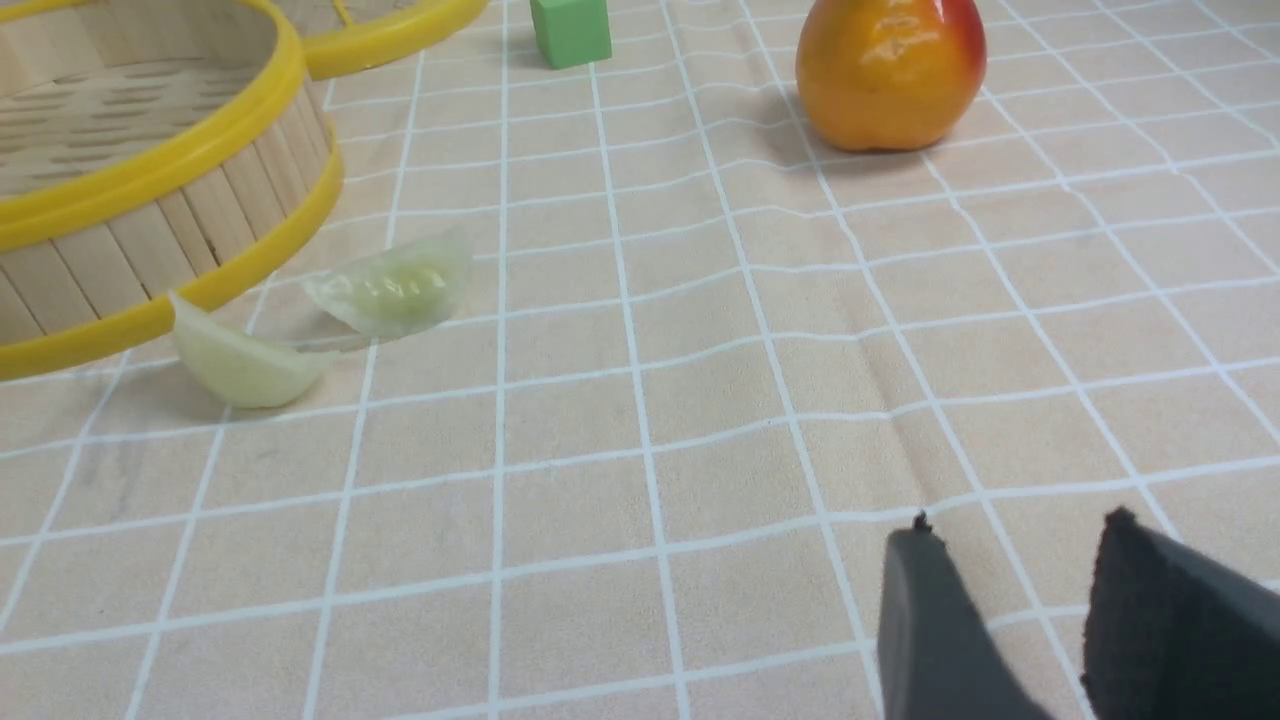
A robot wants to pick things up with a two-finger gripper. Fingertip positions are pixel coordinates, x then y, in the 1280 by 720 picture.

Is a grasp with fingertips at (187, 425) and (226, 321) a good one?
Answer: Yes

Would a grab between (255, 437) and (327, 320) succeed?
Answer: No

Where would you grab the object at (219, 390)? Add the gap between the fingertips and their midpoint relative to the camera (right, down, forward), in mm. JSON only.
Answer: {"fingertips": [[223, 420], [281, 333]], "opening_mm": 44, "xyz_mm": [-143, -1, 321]}

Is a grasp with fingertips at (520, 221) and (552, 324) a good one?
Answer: No

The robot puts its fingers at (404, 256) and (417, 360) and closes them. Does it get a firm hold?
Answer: Yes

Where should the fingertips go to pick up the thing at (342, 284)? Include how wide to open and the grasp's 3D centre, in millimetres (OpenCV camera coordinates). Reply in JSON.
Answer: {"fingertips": [[303, 327], [489, 263]], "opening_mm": 74, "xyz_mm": [-100, -32, 350]}

